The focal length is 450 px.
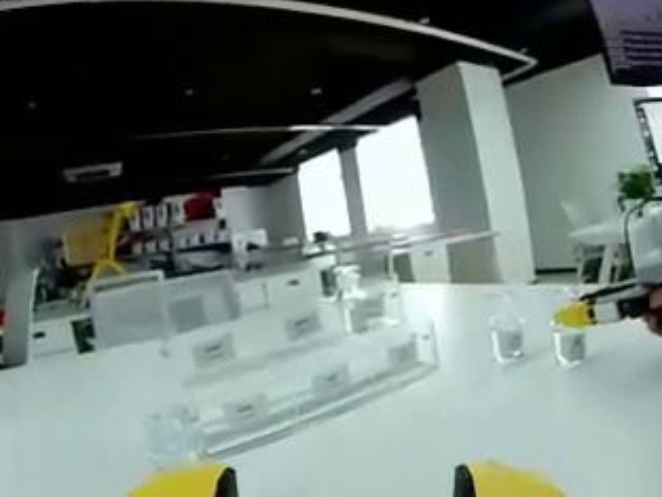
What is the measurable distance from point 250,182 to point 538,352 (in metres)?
5.780

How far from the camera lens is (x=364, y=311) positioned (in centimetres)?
59.4

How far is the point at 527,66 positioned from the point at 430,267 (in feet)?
10.521

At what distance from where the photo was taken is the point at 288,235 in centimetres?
597.8

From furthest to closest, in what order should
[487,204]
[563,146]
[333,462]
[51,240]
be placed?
[51,240], [563,146], [487,204], [333,462]

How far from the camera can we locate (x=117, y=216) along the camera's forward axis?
2565 mm

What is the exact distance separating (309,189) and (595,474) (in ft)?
18.646

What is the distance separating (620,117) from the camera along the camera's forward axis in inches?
160.72

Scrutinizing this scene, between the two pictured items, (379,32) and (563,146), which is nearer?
(379,32)

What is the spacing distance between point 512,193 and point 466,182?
53.9 cm

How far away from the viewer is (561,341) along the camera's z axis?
19.25 inches

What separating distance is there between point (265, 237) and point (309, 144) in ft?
4.486

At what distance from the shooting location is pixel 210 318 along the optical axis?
129.5cm

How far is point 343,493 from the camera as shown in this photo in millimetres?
315

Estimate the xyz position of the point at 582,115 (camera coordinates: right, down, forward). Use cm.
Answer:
(295.4, -157.7, 450.1)

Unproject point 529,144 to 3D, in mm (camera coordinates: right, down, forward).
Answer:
(2528, -1327, 5199)

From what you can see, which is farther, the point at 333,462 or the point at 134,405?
the point at 134,405

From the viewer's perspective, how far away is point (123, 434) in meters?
0.487

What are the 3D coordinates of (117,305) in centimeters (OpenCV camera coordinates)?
(-61.1, 16.2, 116.9)

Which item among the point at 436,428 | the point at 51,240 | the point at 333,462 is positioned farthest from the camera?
the point at 51,240

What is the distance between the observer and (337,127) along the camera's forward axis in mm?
5602

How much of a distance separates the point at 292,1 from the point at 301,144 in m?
2.915
